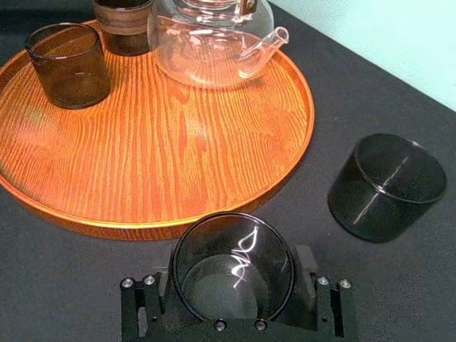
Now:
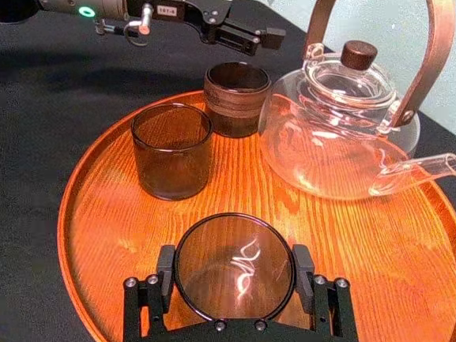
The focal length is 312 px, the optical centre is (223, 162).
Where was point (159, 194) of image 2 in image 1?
[67, 105]
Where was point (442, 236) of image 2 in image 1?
[299, 102]
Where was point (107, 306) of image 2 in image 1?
[32, 184]
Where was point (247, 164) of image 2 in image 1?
[145, 74]
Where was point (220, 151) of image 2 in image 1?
[120, 67]
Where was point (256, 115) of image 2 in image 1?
[145, 30]
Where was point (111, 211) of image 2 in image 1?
[25, 123]
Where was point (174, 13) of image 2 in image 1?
out of view
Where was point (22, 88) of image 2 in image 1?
out of view
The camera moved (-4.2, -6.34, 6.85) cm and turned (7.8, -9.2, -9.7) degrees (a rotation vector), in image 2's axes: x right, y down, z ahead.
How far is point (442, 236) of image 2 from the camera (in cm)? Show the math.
Same point in image 1: (299, 102)
Lens distortion: small
Corrected for the turn = (299, 102) rotated by (-7.8, 9.2, 9.7) degrees = (359, 161)
Shift in x = 359 - 442 = -83 px
Pixels from centre = 359 - 223 = 136 px
Depth = (focal length * move right - pixels from centre * move ahead) / shift = (312 * (-4.2) - 136 * 6.85) / (-83) = (-1310.4 - 931.6) / (-83) = -2242 / (-83) = 27.0 cm
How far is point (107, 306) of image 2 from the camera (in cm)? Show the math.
Same point in image 1: (32, 184)
Lens distortion: small
Corrected for the turn = (32, 184) rotated by (-7.8, 9.2, 9.7) degrees = (89, 197)
Shift in y = 197 - 306 = -109 px
Pixels from centre = 197 - 162 = 35 px
Depth = (focal length * move down - pixels from centre * move ahead) / shift = (312 * (-6.34) - 35 * 6.85) / (-109) = (-1978.08 - 239.75) / (-109) = -2217.83 / (-109) = 20.3 cm
